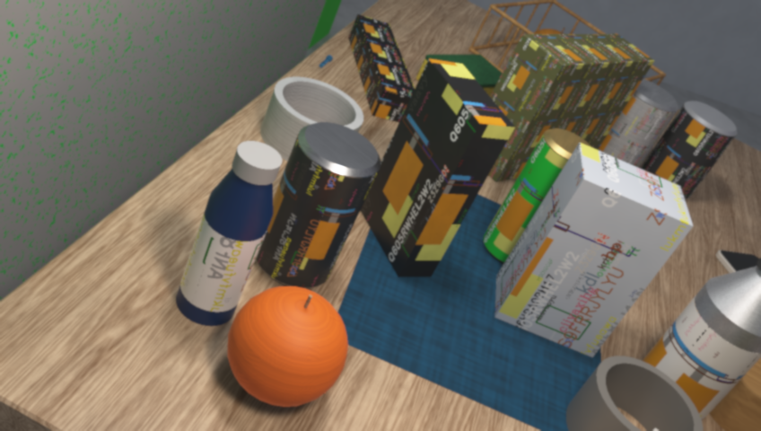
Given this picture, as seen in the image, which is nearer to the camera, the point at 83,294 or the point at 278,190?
the point at 83,294

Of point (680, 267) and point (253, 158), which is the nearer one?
point (253, 158)

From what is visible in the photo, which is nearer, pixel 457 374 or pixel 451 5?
pixel 457 374

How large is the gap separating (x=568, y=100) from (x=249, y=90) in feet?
1.91

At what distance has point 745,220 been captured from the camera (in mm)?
1109

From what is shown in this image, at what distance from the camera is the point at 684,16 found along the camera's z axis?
3.48 meters

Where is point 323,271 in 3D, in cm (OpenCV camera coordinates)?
(-4.5, 4.4, 65.7)

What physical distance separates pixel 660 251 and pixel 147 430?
1.364 ft

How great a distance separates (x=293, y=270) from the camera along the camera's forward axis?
25.42 inches

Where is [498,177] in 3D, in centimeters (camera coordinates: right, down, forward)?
(13.1, -4.2, 92.2)

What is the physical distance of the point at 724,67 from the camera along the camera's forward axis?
12.002 ft

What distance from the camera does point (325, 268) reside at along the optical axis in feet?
2.15

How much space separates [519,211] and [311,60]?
0.35 metres

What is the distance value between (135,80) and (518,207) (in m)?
0.43

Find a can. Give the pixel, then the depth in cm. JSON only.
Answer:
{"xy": [317, 204], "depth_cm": 60.9}

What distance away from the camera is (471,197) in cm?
68.8

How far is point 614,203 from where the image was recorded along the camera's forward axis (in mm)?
653

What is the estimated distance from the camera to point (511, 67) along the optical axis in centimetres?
88.8
